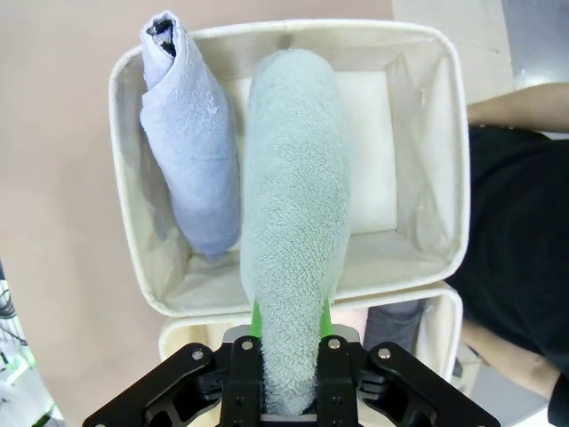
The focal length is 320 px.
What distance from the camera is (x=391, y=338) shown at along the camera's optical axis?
1.104 ft

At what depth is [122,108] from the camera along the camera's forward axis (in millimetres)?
217

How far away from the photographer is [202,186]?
0.26m

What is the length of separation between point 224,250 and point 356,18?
1.048ft

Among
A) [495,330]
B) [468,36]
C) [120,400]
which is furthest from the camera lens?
[468,36]

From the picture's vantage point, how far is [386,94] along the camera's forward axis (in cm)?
34.9

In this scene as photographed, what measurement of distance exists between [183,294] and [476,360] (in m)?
1.82

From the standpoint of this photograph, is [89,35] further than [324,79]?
Yes

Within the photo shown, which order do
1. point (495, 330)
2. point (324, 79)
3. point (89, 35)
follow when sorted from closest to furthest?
point (324, 79)
point (89, 35)
point (495, 330)

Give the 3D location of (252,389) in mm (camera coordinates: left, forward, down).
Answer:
(9, 84, 48)

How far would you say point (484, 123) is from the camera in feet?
1.47

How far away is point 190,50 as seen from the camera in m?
0.17

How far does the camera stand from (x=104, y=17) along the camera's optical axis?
1.001ft

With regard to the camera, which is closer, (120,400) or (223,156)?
(120,400)

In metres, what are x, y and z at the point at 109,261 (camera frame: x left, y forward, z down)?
(0.227, 0.375, 0.052)

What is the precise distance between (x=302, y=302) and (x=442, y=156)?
0.726ft

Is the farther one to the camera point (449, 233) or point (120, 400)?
point (449, 233)

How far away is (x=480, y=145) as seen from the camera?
41.1 centimetres

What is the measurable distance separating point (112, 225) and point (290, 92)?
303 mm

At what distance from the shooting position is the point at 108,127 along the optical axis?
1.112 ft

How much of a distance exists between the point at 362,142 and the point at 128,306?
14.39 inches

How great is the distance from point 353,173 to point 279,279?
27.4 cm

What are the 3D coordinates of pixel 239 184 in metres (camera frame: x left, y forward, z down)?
(0.044, 0.310, -0.036)
